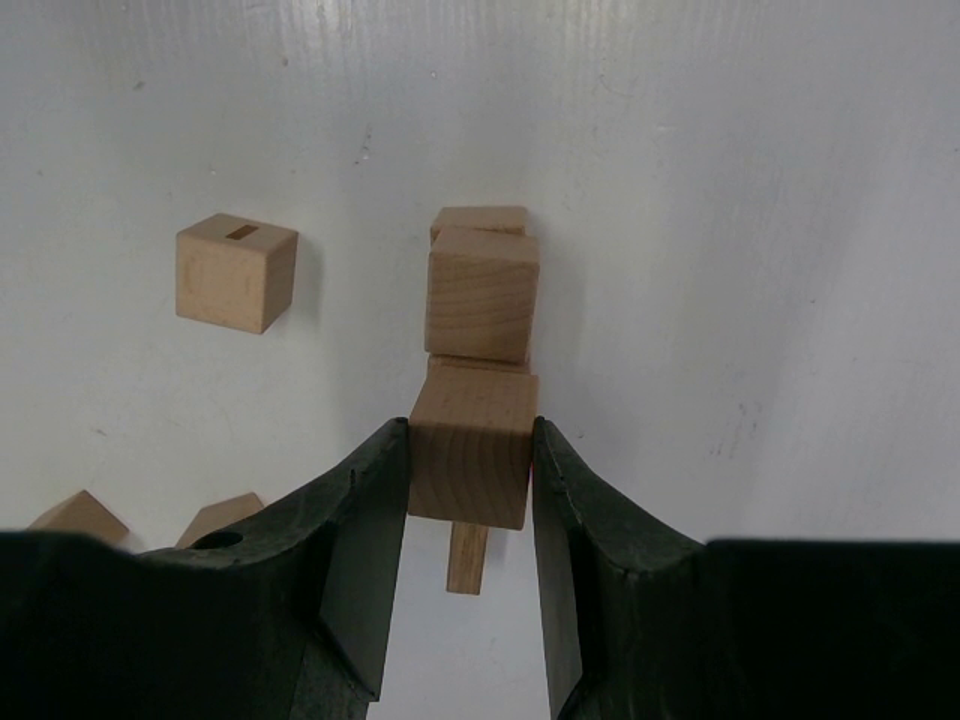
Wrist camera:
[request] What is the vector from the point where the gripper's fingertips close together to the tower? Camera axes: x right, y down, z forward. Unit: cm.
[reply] 0.3, -3.6, 1.1
